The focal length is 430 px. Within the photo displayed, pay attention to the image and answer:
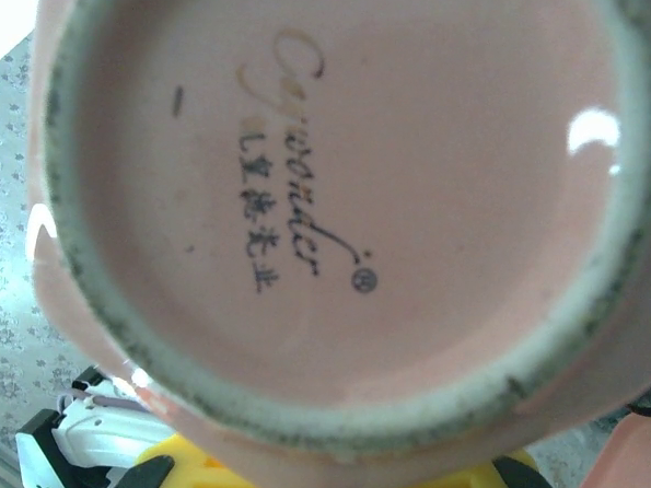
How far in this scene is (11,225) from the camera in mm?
704

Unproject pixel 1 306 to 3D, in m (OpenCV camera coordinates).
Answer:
(-0.527, 0.102, 0.689)

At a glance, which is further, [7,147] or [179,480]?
[7,147]

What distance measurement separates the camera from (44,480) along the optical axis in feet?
1.233

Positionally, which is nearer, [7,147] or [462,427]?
[462,427]

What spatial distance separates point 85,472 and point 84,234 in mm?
435

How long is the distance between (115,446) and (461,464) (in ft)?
1.253

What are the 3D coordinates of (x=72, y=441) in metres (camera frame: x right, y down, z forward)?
(-0.213, 0.167, 0.356)

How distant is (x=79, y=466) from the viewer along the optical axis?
0.376 meters

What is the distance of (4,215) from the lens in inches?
27.70

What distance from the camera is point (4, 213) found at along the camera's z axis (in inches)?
27.71

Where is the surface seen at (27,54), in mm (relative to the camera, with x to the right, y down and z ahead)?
(-514, -328, 734)

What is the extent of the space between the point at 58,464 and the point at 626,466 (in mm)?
489

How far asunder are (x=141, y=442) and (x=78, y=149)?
357 mm

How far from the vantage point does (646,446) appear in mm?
359

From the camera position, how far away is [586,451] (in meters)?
0.405

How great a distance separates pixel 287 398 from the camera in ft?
0.154

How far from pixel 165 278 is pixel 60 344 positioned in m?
0.786

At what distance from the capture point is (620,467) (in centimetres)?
36.4

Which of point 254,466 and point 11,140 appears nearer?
point 254,466

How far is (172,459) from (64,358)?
2.525 feet
